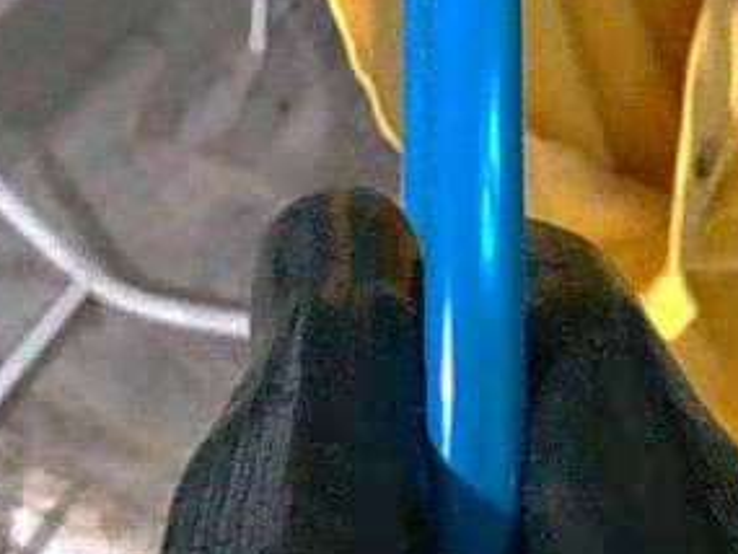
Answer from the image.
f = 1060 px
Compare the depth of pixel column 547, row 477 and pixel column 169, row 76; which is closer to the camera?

Pixel column 547, row 477, I think.

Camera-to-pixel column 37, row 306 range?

Roughly 100.4 cm from the viewpoint.

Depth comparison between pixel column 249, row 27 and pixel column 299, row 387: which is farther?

It's pixel column 249, row 27.

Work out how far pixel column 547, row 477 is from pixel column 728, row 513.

Straight line: 1.1 cm.

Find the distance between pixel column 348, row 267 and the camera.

I'd say 8.1 cm.

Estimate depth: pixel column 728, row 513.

I'd estimate 6.2 cm.

